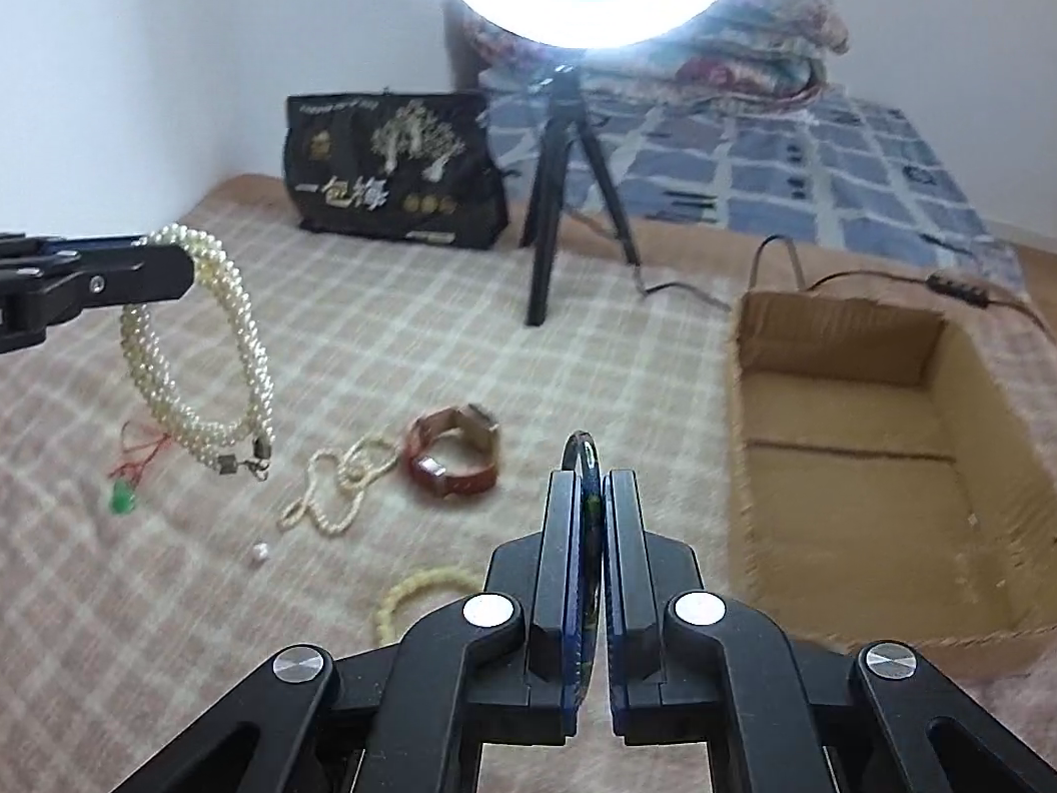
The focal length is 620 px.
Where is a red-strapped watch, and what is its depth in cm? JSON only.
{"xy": [478, 430], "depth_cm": 35.9}
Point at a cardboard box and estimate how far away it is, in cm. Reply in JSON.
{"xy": [895, 502], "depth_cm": 32.2}
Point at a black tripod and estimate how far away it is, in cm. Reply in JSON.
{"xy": [567, 126], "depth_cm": 46.4}
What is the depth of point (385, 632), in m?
0.25
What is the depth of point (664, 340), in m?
0.46
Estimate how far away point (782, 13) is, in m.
0.95
